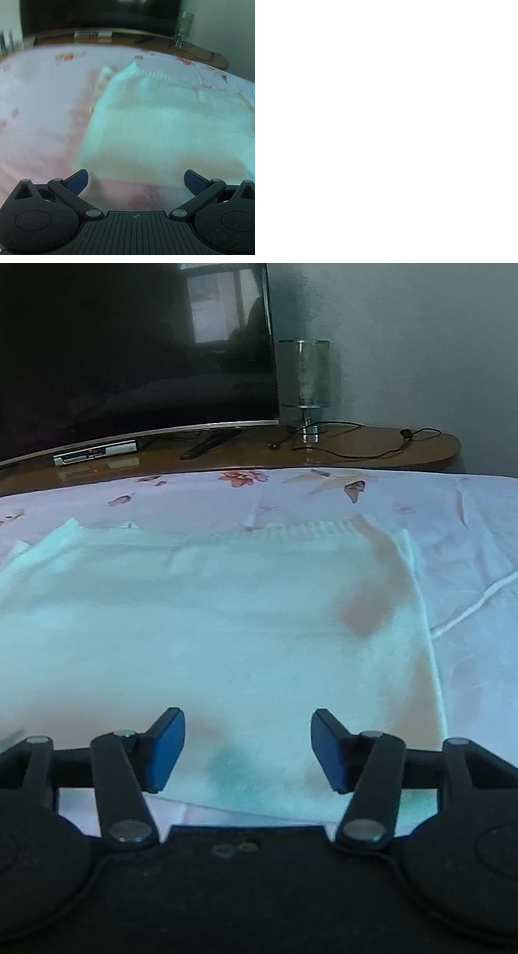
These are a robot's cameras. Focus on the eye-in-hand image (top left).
(1) Work out how far the pink floral bed sheet at (29, 117) is from the white knit garment at (168, 127).
a: 15.5 cm
b: 9.8 cm
c: 24.3 cm
d: 38.2 cm
Solution: c
(2) Would you say the spot at pixel (164, 55) or the spot at pixel (85, 118) is farther from the camera?
a: the spot at pixel (164, 55)
b: the spot at pixel (85, 118)
Solution: a
(3) Range to the pink floral bed sheet at (29, 117)?
a: 22.1 cm
b: 13.4 cm
Solution: a
(4) How far from the spot at pixel (201, 130) is the spot at pixel (66, 196)?
a: 22.7 cm
b: 32.0 cm
c: 16.1 cm
Solution: a
(5) Is the white knit garment at (168, 127) set back farther from the camera than the spot at pixel (54, 147)?
a: No
b: Yes
Solution: b
(6) The spot at pixel (181, 132) is how far from the camera?
a: 22.0 cm
b: 45.9 cm
Solution: a
(7) How much further from the lens than the spot at pixel (66, 196) is the spot at pixel (201, 130)?
a: 15.4 cm
b: 8.6 cm
Solution: a
(8) What's the range from the camera to the spot at pixel (186, 151)?
a: 19.7 cm
b: 4.6 cm
c: 40.7 cm
d: 9.5 cm
Solution: a
